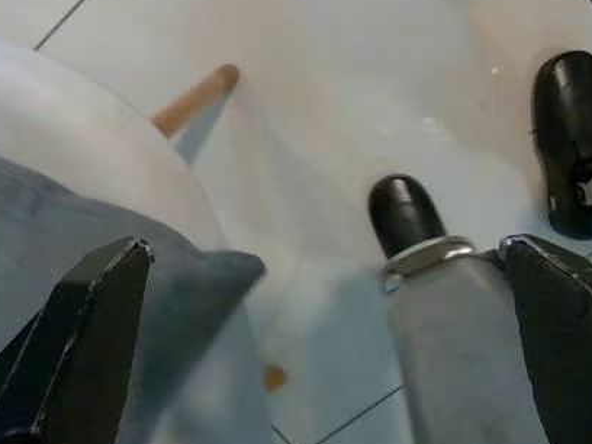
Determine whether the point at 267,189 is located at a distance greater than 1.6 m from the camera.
nope

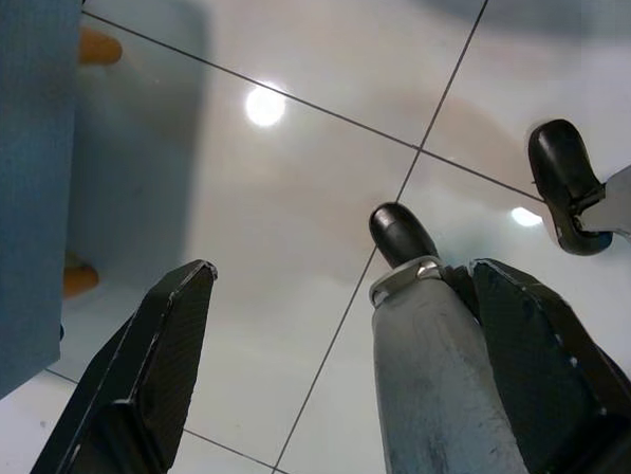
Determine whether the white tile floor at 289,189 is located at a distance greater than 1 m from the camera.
nope

